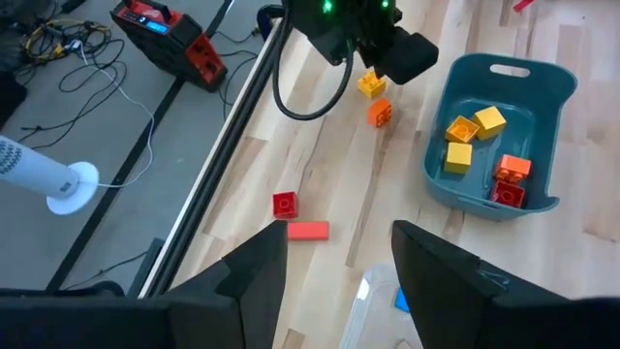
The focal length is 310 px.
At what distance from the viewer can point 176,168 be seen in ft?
5.236

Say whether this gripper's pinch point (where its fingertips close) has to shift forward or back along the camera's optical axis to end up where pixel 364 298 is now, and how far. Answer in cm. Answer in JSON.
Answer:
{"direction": "forward", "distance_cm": 28.5}

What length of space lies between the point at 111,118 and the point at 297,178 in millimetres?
1810

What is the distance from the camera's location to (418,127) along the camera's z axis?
1.560ft

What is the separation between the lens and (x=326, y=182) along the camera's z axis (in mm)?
469

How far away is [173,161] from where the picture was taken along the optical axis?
1.617 metres

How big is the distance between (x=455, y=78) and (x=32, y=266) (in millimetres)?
2012

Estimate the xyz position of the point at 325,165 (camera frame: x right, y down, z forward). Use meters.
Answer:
(0.019, -0.019, 0.481)

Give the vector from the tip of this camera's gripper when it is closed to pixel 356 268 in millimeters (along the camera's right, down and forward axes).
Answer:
(47, 99, 302)

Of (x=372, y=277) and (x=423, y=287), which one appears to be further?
(x=372, y=277)

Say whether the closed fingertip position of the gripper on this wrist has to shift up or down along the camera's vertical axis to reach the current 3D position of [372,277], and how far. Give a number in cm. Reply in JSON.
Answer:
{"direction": "down", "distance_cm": 11.0}

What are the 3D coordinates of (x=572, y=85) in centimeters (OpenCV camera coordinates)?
(31.3, -11.1, 37.4)

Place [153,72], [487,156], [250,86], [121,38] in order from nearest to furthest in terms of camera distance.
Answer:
[487,156] → [250,86] → [153,72] → [121,38]

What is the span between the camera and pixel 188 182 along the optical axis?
1.548 meters

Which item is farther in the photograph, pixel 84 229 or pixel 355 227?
pixel 84 229

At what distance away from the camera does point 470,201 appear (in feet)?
1.156

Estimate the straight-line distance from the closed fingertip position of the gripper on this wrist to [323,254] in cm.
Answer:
32.9

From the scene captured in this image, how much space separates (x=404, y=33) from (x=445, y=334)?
0.381 metres

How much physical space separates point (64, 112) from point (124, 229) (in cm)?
100.2

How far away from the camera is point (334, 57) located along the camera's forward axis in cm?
37.3

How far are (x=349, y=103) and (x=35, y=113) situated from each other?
237.1cm

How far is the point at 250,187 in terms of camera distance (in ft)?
1.609

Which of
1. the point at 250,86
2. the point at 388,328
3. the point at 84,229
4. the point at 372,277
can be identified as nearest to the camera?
the point at 388,328

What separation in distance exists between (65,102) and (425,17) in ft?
7.469

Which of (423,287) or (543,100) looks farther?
(543,100)

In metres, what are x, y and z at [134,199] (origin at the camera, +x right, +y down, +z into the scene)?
(-0.900, 0.109, 1.573)

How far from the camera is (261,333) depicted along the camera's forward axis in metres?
0.074
